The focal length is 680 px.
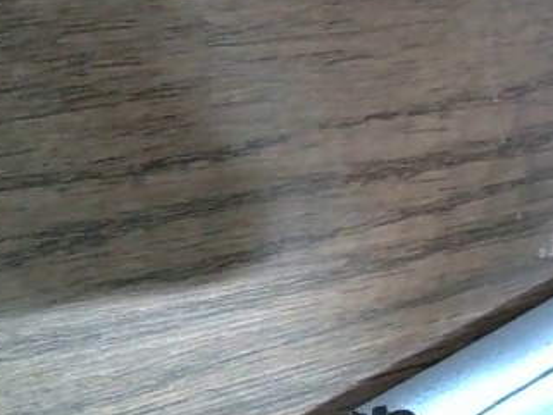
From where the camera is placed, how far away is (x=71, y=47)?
0.092 m

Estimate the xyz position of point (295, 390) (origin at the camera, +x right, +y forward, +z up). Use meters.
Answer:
(0.004, 0.130, -0.035)

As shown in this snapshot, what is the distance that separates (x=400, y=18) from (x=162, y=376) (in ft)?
0.235

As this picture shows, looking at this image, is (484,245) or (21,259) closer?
(21,259)

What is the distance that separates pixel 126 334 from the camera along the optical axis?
0.113 m

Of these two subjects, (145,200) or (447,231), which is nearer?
(145,200)

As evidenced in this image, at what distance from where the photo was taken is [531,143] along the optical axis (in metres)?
0.124

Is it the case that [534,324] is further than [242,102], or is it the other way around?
[534,324]

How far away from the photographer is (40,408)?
11.3 cm

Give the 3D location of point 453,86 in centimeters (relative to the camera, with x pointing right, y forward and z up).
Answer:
(3.0, 11.3, 2.1)

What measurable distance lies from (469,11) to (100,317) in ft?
0.253

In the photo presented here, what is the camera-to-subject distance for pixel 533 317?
0.142m

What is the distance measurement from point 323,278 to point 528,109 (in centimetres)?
4.9

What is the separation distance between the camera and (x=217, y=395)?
124 millimetres

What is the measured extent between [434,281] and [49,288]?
0.227 feet

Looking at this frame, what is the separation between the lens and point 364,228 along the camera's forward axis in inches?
4.69

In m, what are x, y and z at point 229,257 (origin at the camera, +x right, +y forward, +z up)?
(-0.007, 0.113, -0.008)

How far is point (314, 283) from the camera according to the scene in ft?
0.396

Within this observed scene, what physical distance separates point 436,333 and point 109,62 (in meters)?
0.083

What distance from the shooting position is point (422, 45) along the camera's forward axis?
10.8 cm

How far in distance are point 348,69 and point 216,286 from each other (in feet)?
0.137
